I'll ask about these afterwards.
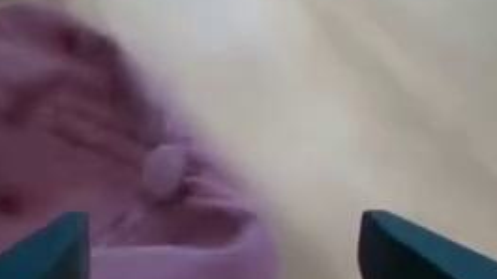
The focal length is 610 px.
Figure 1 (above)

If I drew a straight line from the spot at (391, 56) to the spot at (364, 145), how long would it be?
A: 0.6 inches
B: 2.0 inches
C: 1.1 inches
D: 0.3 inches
C

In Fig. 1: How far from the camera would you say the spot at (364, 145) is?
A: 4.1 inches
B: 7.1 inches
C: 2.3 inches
B

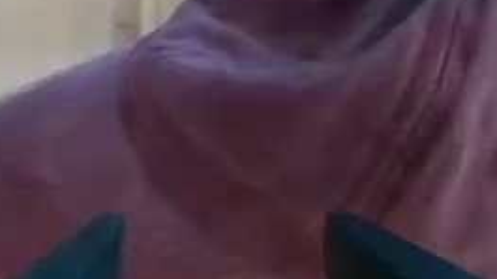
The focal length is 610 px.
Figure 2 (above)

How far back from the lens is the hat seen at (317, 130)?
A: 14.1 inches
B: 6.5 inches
B

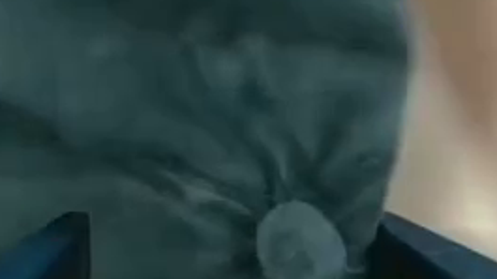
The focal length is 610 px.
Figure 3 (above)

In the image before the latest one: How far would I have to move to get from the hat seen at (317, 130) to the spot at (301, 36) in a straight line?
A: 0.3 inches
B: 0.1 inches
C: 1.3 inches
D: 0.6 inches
C

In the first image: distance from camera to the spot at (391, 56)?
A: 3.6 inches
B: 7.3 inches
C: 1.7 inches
B

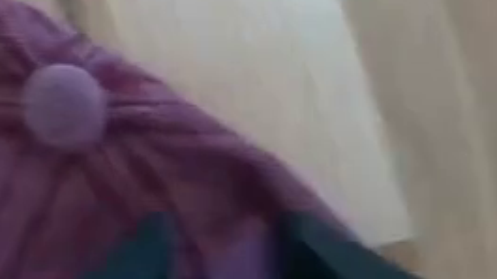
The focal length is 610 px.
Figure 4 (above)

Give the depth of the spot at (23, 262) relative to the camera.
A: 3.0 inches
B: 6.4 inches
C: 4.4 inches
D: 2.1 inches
C

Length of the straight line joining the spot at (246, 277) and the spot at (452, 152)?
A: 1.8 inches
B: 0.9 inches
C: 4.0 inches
A

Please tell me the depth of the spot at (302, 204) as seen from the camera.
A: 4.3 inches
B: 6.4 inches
A

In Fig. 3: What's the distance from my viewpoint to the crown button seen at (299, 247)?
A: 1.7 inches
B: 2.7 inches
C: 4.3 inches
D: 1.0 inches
C

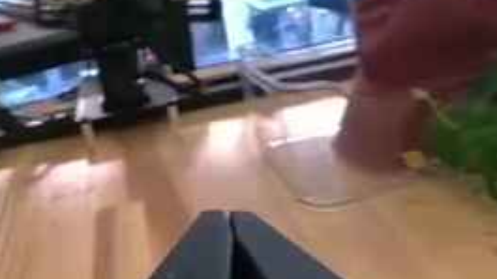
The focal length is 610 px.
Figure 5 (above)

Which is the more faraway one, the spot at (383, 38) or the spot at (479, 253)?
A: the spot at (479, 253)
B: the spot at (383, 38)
B

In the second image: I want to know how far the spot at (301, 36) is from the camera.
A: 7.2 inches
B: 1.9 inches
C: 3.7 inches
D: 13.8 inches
A

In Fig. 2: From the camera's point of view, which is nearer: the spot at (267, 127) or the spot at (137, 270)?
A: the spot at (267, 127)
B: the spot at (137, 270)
A

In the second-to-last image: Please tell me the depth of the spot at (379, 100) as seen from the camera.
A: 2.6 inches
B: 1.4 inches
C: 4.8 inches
C

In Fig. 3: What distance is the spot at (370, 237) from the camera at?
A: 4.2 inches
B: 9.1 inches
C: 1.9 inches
A

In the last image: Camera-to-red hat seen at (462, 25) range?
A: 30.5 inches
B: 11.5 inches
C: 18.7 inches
C

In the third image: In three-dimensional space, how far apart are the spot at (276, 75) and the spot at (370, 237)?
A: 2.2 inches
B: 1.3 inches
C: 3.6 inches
B

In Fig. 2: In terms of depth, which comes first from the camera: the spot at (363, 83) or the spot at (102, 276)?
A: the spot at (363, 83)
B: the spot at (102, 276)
B

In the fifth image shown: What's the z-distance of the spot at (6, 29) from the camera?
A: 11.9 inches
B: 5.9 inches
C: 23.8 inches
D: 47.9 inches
D

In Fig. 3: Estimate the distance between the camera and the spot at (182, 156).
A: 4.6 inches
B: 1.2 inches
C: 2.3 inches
A

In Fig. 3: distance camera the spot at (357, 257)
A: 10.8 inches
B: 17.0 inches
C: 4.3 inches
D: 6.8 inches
C

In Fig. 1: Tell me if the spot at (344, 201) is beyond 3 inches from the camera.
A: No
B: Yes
B

